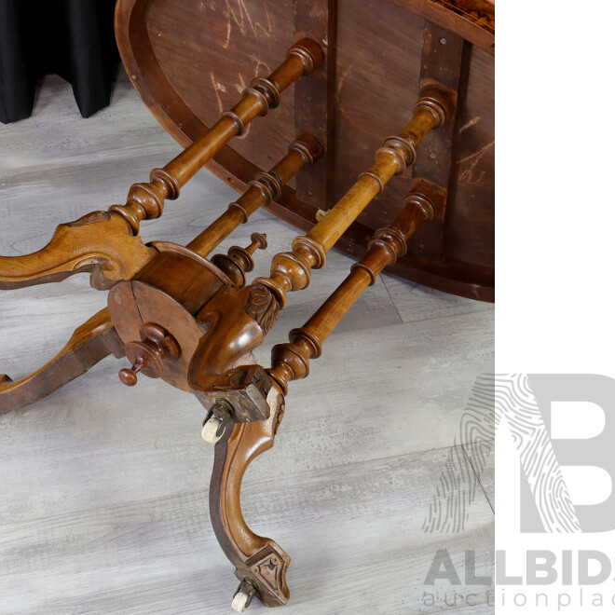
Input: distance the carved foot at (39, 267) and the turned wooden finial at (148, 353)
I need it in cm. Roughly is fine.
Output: Around 18cm
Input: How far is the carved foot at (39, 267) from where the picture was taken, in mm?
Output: Around 1806mm
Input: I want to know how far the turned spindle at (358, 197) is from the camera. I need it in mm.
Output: Around 1874mm
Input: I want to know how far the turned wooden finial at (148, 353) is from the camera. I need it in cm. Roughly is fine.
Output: Around 177cm
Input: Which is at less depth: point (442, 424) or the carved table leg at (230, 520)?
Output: The carved table leg at (230, 520)
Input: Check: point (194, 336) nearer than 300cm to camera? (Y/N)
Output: Y
